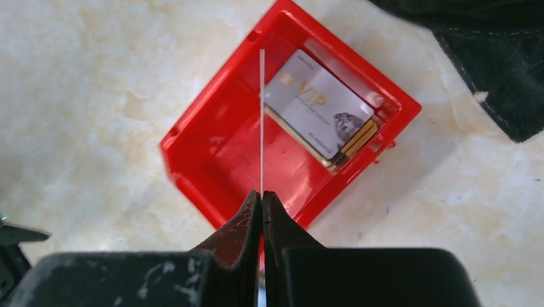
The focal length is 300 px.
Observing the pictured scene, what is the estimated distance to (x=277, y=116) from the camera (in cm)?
25.9

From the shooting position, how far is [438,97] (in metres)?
0.240

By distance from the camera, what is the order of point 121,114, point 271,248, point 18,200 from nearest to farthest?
point 271,248, point 121,114, point 18,200

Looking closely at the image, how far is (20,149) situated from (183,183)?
271 mm

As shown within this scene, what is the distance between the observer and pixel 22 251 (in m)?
0.367

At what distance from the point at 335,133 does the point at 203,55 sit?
15.8cm

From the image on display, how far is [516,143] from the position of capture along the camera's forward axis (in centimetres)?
22.5

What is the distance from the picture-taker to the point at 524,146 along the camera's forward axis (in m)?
0.223

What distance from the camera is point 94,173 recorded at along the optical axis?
1.104 ft

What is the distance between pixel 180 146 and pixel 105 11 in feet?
0.738

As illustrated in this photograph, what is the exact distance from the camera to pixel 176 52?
309mm

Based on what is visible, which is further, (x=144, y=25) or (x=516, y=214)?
(x=144, y=25)

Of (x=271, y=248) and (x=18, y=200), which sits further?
(x=18, y=200)

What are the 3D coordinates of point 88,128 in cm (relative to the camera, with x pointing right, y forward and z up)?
(-21.2, 33.9, 2.8)

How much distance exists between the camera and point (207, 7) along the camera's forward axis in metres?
0.300

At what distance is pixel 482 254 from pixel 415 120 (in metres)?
0.119

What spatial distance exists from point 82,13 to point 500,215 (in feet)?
1.547

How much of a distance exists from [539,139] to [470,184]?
0.192 ft

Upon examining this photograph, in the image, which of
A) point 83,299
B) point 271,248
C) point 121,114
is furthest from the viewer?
point 121,114

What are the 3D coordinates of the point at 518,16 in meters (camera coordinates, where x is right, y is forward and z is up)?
(0.169, 0.200, 0.094)

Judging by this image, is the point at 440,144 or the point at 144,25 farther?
the point at 144,25

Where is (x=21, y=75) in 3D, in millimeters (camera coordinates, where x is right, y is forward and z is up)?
(-319, 371, 100)

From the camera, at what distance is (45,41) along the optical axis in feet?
1.184
